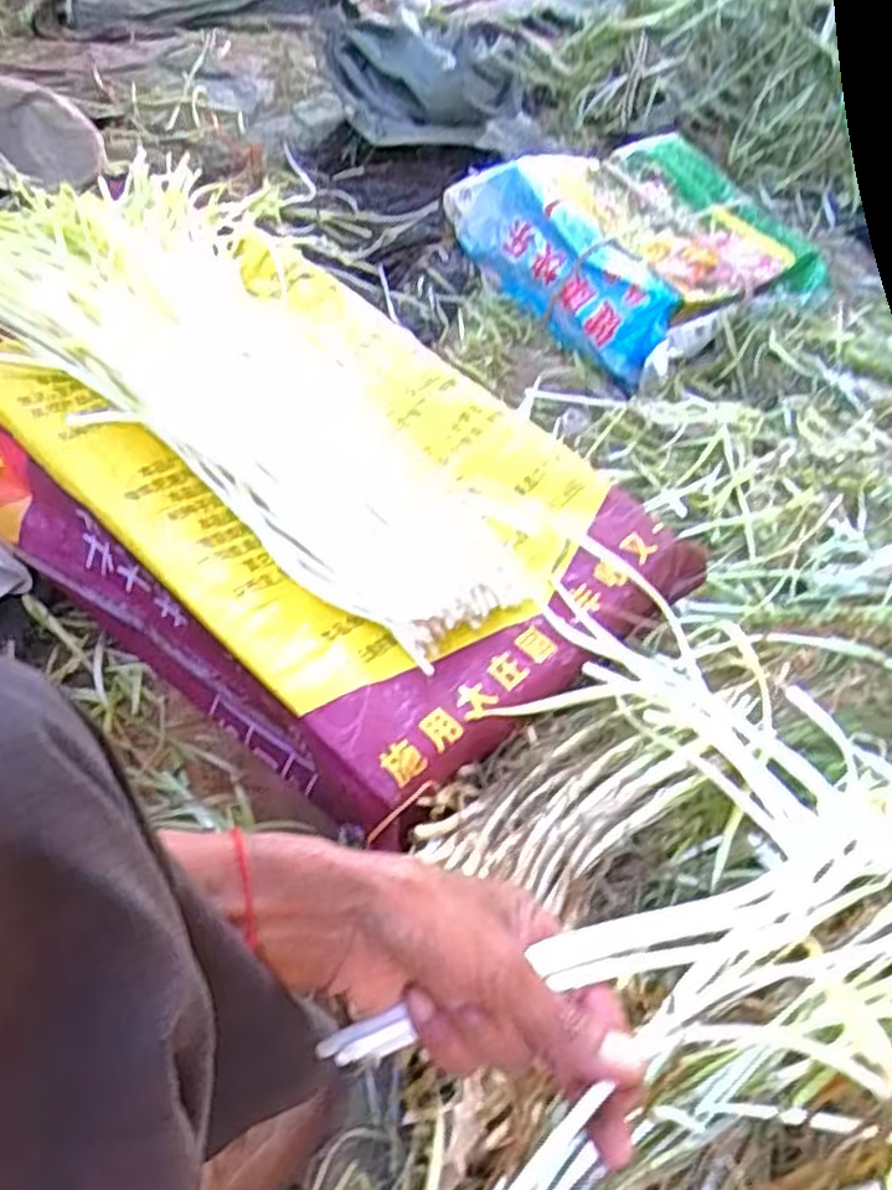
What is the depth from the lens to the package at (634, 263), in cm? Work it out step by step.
Edge pixels: (444, 195), (823, 279)
Physical span parallel to the image plane ≈ 49.8 cm
Span in pixels = √((823 - 444)² + (279 - 195)²) = 388 px
Focal length ≈ 870 px
Distance from the camera = focal length × physical span / span in pixels = 870 × 49.8 / 388 = 111.7 cm
